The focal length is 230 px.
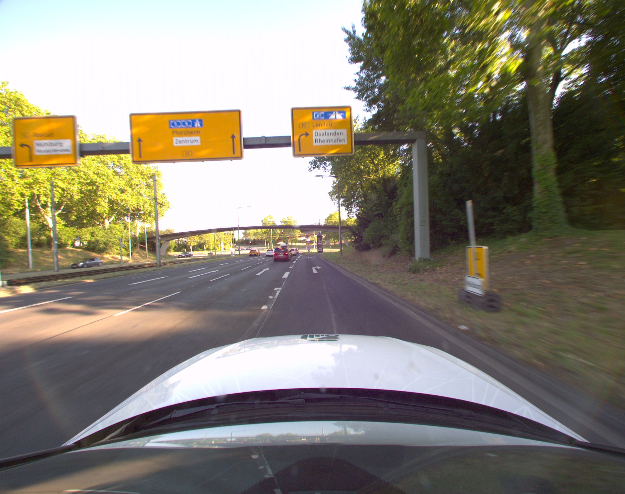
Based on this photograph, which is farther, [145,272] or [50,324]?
[145,272]

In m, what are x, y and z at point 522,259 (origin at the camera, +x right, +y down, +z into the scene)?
(5.96, 0.40, 6.78)

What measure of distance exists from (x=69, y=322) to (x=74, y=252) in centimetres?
5184

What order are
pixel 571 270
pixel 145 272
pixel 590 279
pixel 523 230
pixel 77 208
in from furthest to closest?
pixel 77 208 → pixel 145 272 → pixel 523 230 → pixel 571 270 → pixel 590 279

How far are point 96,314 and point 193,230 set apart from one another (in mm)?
56866

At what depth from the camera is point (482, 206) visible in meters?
10.2

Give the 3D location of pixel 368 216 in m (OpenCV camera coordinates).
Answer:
(5.09, -2.78, 22.91)

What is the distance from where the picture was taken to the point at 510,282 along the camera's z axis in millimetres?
5802

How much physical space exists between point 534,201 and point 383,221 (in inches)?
460

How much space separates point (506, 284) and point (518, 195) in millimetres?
6387

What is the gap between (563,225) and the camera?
27.3 feet

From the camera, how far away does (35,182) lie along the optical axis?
30.6 m

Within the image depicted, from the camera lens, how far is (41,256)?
35747 millimetres

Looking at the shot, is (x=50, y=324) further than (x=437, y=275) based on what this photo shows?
No

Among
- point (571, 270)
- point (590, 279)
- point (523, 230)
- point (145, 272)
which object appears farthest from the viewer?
point (145, 272)

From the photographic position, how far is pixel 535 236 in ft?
24.5

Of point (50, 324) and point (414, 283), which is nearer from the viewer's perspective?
point (50, 324)

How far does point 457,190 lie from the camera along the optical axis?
11806 millimetres

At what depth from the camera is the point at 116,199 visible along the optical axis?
45.1m

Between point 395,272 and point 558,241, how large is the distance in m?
5.38

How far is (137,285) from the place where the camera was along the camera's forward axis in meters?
11.4

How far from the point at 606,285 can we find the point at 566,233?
3537 millimetres

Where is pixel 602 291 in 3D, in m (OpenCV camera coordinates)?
(5.09, 0.80, 4.17)
